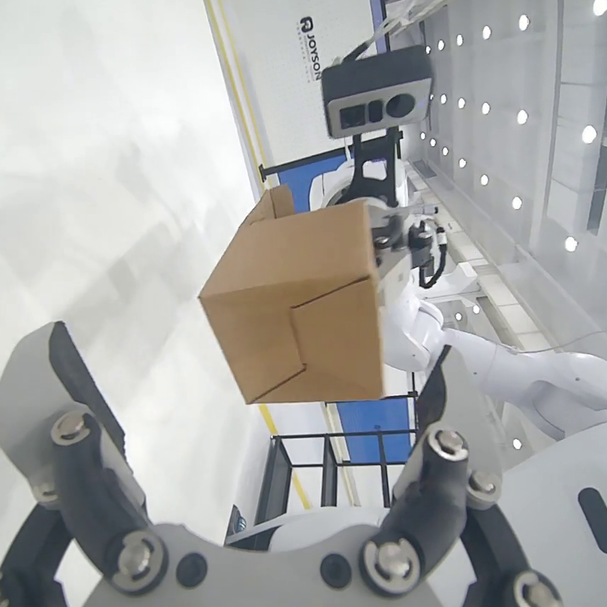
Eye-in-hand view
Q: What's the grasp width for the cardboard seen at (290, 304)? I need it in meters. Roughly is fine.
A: 0.08 m
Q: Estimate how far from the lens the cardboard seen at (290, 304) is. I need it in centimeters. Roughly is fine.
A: 15 cm
